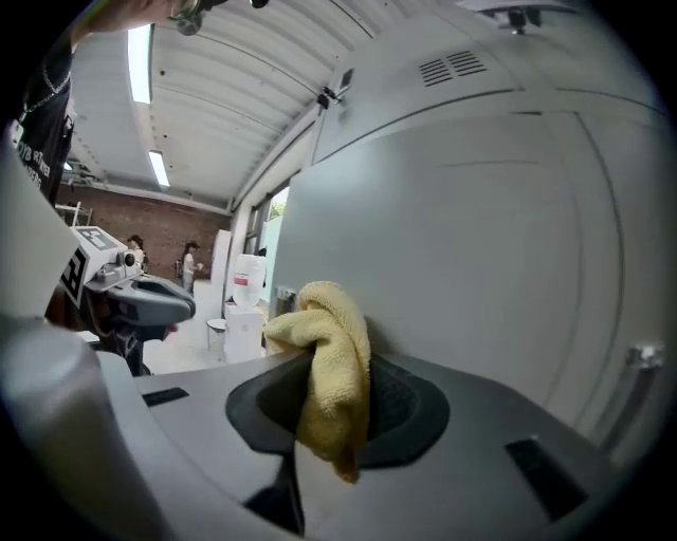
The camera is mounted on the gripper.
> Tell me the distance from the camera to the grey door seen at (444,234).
The scene depth at the grey door seen at (444,234) is 8.0 cm.
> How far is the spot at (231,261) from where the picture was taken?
The camera's distance to the spot at (231,261) comes out to 325.2 cm.
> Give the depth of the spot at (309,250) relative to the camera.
In this image, the depth of the spot at (309,250) is roughly 15.5 cm.
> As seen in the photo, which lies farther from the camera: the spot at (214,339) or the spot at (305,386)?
Between the spot at (214,339) and the spot at (305,386), the one lying at greater depth is the spot at (214,339).
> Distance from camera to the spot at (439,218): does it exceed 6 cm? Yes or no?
Yes
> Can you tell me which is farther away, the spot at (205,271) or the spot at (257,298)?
Between the spot at (205,271) and the spot at (257,298), the object deeper in the scene is the spot at (205,271).
